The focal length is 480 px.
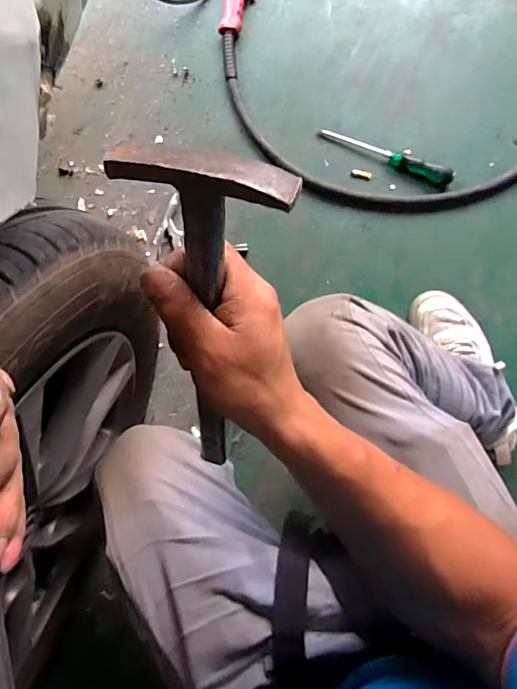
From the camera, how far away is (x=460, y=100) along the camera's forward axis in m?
0.910

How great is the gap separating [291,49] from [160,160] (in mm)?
857

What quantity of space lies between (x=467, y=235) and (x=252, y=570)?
665 millimetres

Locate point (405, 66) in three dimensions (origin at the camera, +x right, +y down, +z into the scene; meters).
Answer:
(0.295, -0.562, 0.906)

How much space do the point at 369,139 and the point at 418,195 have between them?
149mm

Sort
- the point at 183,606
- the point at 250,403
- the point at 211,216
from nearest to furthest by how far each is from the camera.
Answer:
the point at 211,216
the point at 250,403
the point at 183,606

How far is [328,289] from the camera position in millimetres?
856

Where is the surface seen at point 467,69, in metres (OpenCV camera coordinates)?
(0.416, -0.554, 0.908)

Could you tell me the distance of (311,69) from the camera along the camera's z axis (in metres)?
0.895

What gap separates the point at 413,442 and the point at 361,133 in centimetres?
67.6

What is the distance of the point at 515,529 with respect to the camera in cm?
45.1

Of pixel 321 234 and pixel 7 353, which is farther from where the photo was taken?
pixel 321 234

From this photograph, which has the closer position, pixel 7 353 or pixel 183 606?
pixel 7 353

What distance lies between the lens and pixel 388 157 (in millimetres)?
863

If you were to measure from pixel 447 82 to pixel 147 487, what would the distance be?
0.916 metres

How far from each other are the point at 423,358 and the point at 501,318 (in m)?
0.438

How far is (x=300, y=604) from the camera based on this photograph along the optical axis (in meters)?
0.494

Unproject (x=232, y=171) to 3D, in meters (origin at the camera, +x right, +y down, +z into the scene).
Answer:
(-0.013, -0.083, 0.215)

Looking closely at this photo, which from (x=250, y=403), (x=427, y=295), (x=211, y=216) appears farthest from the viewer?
(x=427, y=295)

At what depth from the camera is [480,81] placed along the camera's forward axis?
2.980 ft

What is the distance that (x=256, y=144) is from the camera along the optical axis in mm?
856

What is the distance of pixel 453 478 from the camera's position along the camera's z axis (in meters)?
0.437

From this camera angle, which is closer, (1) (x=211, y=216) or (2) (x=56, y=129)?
(1) (x=211, y=216)
